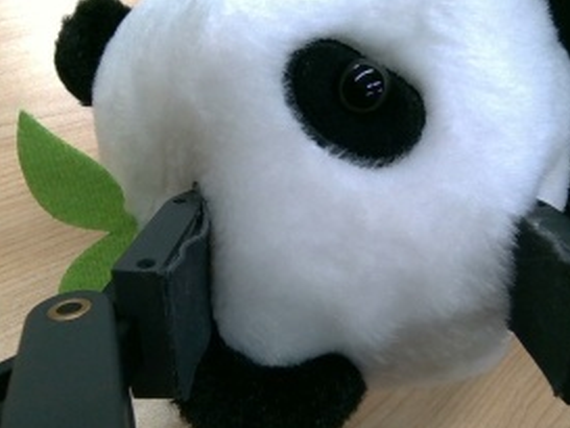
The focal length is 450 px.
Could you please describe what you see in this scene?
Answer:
A black and white plush panda is resting on a surface with a light wood grain, with green leaf-shaped pieces beside it. The dark fingers of a gripper are positioned on either side of the toy. One of the panda's shiny dark eyes is clearly visible within a black patch.
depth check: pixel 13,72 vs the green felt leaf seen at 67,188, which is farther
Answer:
pixel 13,72
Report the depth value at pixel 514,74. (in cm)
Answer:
7 cm
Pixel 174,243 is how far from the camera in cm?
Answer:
7 cm
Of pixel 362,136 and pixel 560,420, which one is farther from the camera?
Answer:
pixel 560,420
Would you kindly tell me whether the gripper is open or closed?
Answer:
The gripper is open, with its fingers spread wide apart.
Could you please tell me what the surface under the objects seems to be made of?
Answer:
It seems to be made of light-coloured wood or a wood-look laminate.
